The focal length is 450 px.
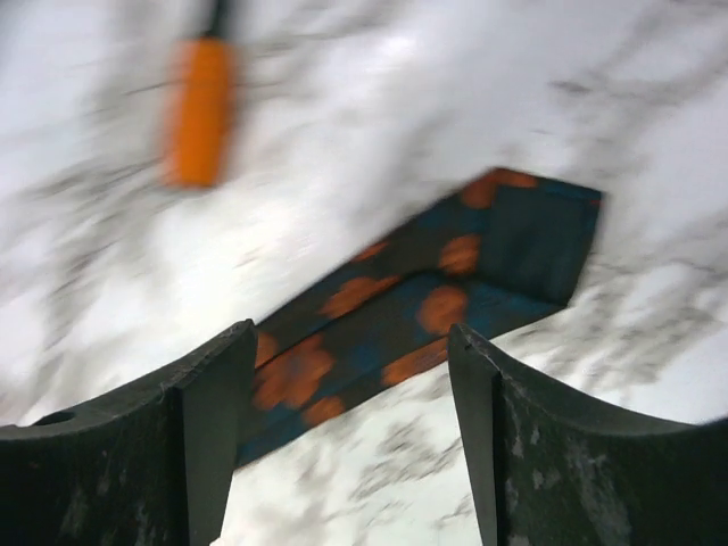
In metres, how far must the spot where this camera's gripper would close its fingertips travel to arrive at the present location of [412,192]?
0.09

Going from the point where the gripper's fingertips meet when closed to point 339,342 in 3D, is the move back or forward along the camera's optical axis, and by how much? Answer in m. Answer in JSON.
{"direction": "forward", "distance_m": 0.089}

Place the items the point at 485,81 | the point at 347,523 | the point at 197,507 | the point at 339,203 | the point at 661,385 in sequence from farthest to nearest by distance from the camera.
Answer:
the point at 347,523
the point at 661,385
the point at 339,203
the point at 485,81
the point at 197,507

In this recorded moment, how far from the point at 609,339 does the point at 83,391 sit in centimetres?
30.2

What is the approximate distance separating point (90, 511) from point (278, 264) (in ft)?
0.57

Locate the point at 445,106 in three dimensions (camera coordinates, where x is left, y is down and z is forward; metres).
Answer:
(-0.035, -0.077, 0.203)

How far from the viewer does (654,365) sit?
0.24 meters

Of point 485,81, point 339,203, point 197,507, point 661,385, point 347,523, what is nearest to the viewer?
point 197,507

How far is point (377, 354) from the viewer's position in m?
0.24

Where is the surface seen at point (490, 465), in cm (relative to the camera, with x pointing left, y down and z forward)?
(-2.6, 4.0, 9.4)

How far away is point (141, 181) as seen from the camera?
0.729 ft

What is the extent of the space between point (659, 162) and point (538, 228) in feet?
0.20

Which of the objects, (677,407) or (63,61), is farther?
(677,407)

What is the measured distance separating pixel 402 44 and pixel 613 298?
162mm

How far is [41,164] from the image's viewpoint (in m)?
0.22

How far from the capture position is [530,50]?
0.634ft

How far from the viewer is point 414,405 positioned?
0.833 feet

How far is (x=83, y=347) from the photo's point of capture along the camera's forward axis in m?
0.26

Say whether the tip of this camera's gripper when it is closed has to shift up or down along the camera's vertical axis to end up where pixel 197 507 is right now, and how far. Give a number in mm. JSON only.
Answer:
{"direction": "down", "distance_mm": 31}

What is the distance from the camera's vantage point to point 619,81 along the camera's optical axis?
0.639 ft

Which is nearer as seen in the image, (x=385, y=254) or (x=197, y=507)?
(x=197, y=507)

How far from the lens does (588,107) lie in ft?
0.65

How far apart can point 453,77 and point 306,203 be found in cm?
8.9

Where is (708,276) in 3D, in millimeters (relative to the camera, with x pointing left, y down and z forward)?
(-170, 0, 220)

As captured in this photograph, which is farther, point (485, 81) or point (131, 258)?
point (131, 258)

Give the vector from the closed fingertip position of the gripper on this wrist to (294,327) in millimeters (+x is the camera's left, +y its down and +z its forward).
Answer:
(34, 8, 91)

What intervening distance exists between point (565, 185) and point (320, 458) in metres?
0.21
